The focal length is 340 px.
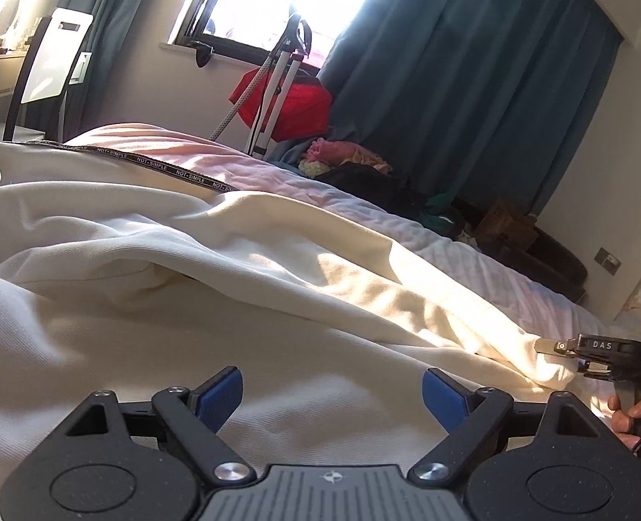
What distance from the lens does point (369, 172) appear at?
1253 mm

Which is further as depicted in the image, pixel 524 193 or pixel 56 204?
pixel 524 193

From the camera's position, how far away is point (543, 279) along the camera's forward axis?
4.325 ft

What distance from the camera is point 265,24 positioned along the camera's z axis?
59.52 inches

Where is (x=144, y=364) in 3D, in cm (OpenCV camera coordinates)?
(-11.6, 6.6, 19.5)

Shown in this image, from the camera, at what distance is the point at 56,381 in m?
0.148

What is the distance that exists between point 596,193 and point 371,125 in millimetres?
1388

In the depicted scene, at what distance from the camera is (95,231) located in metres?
0.235

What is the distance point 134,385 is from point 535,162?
7.392ft

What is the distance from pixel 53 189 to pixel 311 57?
167.0cm

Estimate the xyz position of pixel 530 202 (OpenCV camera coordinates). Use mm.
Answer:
(1352, -405, 1895)

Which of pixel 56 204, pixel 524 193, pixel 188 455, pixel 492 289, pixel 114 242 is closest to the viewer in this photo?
pixel 188 455

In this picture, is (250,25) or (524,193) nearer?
(250,25)

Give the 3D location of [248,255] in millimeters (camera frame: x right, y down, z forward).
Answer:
(-76, -5, 357)

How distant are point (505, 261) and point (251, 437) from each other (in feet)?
4.530

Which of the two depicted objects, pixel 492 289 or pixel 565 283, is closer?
pixel 492 289

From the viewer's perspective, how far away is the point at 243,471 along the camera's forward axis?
0.191 ft

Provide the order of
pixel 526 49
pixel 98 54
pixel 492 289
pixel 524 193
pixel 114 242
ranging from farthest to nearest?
pixel 524 193, pixel 526 49, pixel 98 54, pixel 492 289, pixel 114 242

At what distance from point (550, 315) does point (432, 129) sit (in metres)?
1.282

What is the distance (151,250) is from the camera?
0.686 feet

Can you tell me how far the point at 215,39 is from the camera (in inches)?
57.73

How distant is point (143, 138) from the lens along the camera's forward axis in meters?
0.521

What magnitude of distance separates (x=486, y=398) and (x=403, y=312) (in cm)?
29.3
